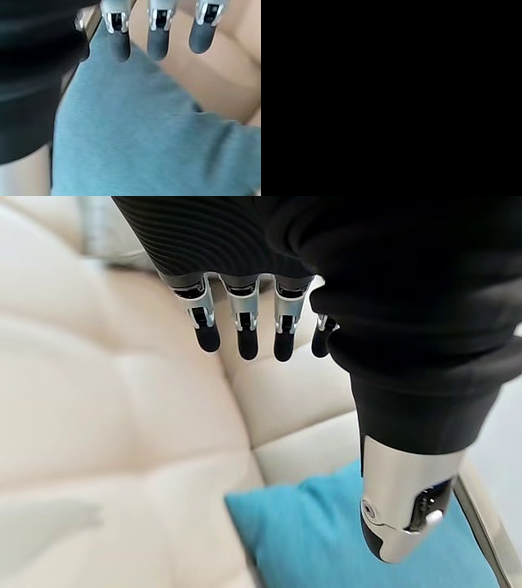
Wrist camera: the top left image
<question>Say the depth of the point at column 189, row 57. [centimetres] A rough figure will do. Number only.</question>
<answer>53</answer>
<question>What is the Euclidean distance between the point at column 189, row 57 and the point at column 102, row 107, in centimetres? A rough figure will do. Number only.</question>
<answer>20</answer>
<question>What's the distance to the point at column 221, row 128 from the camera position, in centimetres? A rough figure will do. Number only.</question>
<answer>42</answer>
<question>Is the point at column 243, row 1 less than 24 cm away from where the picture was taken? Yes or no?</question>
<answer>no</answer>
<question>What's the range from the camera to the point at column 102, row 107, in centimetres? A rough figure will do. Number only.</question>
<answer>46</answer>
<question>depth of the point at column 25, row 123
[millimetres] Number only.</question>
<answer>74</answer>
